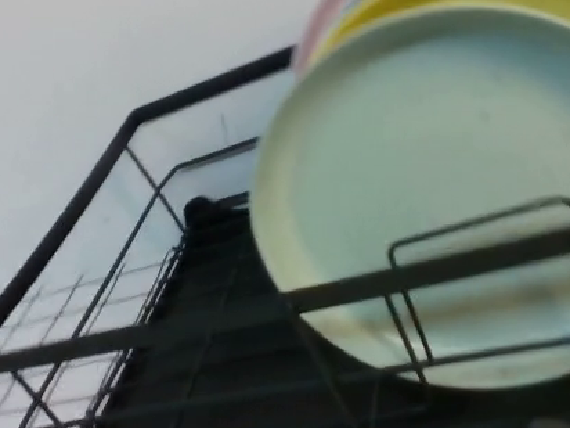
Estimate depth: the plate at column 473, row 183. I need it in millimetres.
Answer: That's 389 millimetres.
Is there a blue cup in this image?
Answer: no
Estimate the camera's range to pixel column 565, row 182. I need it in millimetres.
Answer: Close to 374 millimetres.
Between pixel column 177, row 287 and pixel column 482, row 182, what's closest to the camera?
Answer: Pixel column 482, row 182 is closer to the camera.
